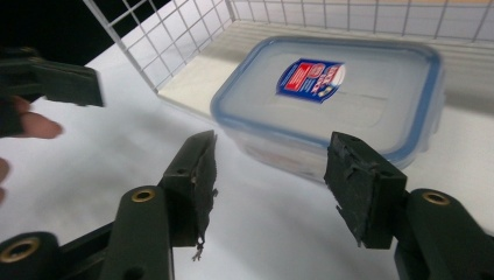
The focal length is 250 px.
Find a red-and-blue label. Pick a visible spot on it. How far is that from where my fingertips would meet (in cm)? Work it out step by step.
Where the fingertips would meet: at (266, 154), depth ≈ 11.2 cm
Red-and-blue label: at (311, 79), depth ≈ 15.6 cm
Forward = object depth − fingertip depth = 15.6 − 11.2 = 4.4 cm
Right of the fingertips ≈ 3.1 cm
Down from the fingertips ≈ -4.3 cm
Distance = √(forward² + right² + down²) = √(4.4² + 3.1² + (-4.3)²) = 6.9 cm
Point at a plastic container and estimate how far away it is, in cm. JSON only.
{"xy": [380, 104], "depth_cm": 13.0}
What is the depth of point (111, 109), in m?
0.329
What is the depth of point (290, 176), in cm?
19.4
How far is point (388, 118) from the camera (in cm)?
12.4
